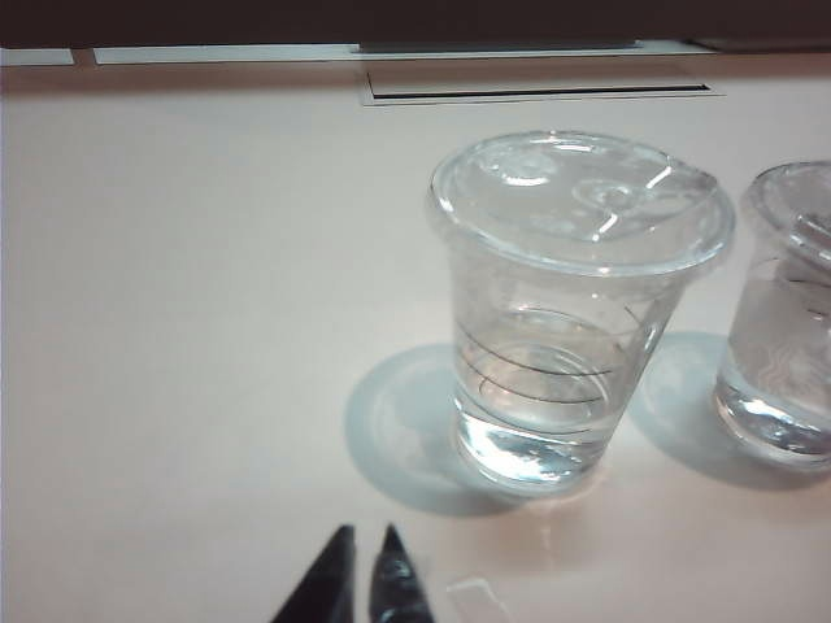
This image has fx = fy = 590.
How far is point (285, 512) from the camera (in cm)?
23.9
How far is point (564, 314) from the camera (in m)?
0.178
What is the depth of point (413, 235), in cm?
41.1
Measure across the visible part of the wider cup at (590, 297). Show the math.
True size ≈ 12.3 cm
Opposite edges: (571, 132), (607, 444)
Size in the image = √((607 - 571)² + (444 - 132)²) = 314 px
